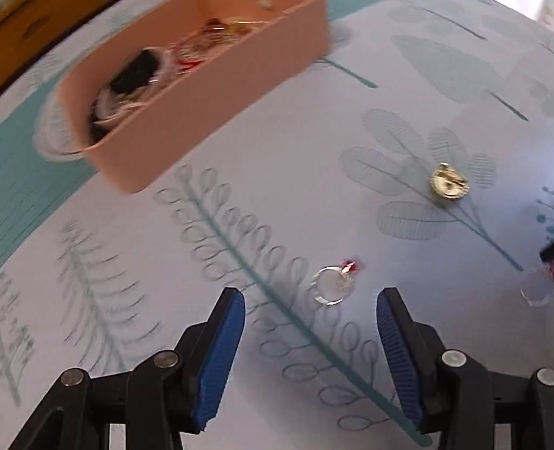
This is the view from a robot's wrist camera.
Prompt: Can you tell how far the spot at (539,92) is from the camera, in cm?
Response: 16.9 cm.

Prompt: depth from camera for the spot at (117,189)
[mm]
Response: 199 mm.

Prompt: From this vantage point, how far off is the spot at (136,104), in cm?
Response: 18.0 cm.

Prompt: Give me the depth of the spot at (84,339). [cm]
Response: 15.8 cm.

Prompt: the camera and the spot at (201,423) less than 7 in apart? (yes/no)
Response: Yes.

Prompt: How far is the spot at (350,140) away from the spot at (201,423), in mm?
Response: 158 mm.

